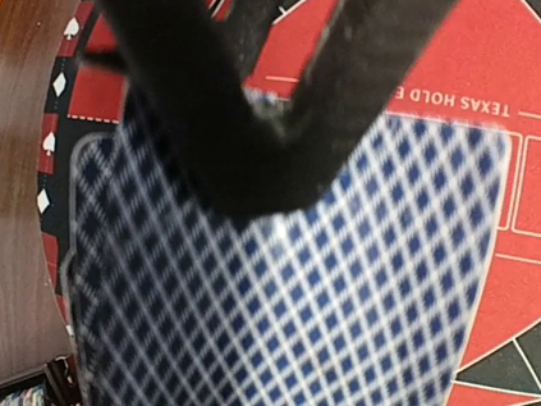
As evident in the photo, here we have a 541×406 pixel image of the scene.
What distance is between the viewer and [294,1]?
21.2 centimetres

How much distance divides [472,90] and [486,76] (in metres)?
0.010

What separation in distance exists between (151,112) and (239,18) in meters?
0.052

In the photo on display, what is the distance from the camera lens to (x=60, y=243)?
0.272m

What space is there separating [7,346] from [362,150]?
37.0cm

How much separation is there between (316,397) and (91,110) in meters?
0.255

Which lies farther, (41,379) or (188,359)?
(41,379)

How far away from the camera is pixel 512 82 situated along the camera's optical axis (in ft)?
0.584

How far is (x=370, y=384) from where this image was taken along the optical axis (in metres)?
0.055

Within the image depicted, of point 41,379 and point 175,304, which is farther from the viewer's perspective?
point 41,379

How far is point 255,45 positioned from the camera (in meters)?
0.095

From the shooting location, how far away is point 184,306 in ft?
0.172

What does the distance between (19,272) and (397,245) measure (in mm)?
324

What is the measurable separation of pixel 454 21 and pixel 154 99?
0.192 metres

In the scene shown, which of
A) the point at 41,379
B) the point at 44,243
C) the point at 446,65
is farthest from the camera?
the point at 44,243

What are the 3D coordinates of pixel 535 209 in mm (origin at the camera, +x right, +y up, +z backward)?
(125, -4, -177)

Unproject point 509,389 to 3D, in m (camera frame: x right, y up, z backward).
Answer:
(0.121, -0.095, -0.182)

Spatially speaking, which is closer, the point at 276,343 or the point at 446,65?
the point at 276,343

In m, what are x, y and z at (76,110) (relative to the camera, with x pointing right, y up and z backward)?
(-0.131, 0.061, -0.265)

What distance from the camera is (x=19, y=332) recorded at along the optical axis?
11.78 inches

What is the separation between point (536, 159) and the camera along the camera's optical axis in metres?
0.176

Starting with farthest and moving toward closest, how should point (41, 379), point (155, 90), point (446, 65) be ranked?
point (41, 379)
point (446, 65)
point (155, 90)

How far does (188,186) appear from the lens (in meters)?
0.052
